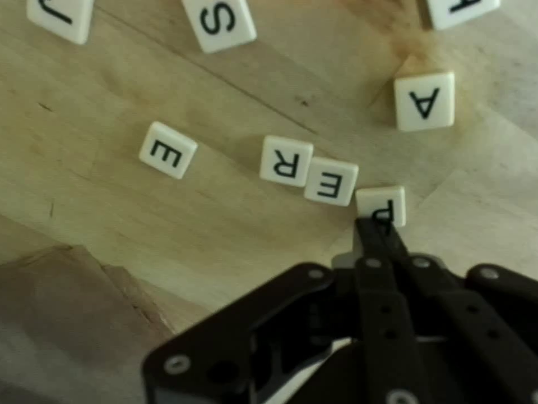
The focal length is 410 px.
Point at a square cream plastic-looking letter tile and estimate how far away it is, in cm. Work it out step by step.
Location: (55, 17)
Edges: (33, 22), (90, 22)
Size in the image = 90 - 33 = 57 px
Real size ≈ 1.9 cm
Distance from the camera = focal length · real size / size in the image = 410 · 1.9 / 57 = 13.7 cm
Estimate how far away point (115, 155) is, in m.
0.170
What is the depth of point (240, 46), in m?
0.138
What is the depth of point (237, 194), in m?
0.175
